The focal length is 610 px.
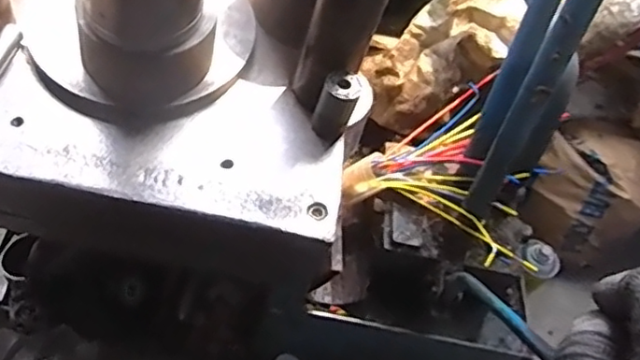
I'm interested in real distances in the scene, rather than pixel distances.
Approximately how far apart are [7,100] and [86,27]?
0.420 feet

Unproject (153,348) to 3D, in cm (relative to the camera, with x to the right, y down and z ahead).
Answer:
(-24.2, 24.2, 86.4)

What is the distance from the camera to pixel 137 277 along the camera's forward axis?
845 mm

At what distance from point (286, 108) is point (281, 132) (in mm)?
34

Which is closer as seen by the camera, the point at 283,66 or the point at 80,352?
the point at 283,66

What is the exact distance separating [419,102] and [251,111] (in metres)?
0.246

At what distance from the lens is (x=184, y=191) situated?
1.944ft

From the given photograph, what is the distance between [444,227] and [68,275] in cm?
50.4

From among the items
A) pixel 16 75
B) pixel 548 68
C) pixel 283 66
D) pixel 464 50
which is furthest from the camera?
pixel 464 50

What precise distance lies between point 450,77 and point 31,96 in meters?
0.510

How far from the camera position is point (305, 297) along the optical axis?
748mm

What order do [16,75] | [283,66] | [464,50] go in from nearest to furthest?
1. [16,75]
2. [283,66]
3. [464,50]

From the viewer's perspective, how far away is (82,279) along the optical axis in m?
0.821

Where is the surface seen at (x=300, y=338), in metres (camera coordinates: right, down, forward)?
(-0.034, 0.231, 0.916)

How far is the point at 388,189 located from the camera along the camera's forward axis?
745 millimetres

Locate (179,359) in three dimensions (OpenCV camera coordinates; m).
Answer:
(-0.207, 0.261, 0.881)

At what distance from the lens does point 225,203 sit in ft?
1.958

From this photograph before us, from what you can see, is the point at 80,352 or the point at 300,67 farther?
the point at 80,352

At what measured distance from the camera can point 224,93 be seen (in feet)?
2.167

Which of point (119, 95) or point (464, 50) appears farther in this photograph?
point (464, 50)

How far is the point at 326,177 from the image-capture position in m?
0.639

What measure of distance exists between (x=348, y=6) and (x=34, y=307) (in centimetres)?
59.0

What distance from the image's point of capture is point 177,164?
0.605 m
